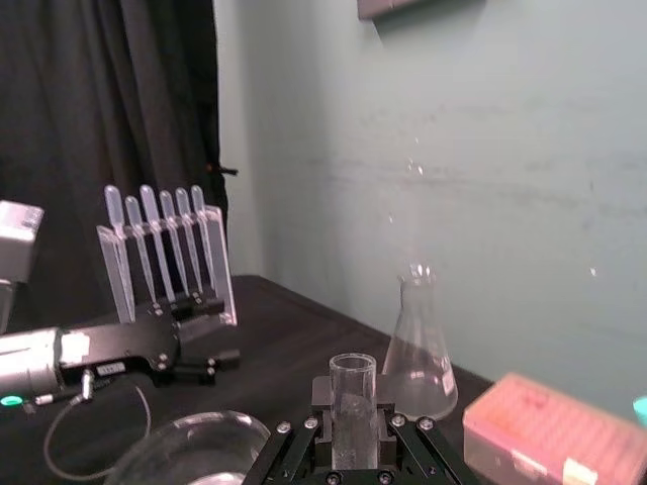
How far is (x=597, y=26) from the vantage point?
19.79 inches

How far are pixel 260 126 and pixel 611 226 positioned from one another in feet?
3.05

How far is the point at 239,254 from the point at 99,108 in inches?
27.95

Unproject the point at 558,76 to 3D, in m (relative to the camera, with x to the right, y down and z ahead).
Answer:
(0.322, -0.241, 0.550)

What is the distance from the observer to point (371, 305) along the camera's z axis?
0.99 metres

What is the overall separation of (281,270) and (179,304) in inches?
34.65

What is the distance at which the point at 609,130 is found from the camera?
51.9cm

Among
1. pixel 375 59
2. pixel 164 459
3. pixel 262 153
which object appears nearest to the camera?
pixel 164 459

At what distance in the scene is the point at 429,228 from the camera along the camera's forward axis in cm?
79.1

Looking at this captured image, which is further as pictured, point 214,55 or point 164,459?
point 214,55

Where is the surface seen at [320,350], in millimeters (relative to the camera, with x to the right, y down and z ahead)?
(-9, 139, 545)

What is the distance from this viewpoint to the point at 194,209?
1.965 feet

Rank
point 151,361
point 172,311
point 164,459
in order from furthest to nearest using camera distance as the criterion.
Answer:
point 172,311
point 151,361
point 164,459

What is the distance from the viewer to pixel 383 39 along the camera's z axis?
76.3 centimetres

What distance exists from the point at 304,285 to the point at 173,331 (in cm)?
84.2

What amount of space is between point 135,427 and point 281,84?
34.94 inches

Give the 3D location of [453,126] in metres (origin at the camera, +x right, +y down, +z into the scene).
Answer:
(0.220, -0.214, 0.693)

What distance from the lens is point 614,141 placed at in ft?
1.70

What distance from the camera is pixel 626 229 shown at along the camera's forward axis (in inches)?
20.90

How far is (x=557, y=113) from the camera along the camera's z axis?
1.846 ft

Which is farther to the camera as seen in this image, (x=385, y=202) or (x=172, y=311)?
(x=385, y=202)

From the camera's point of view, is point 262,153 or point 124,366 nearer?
point 124,366

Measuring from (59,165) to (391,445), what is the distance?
1147mm
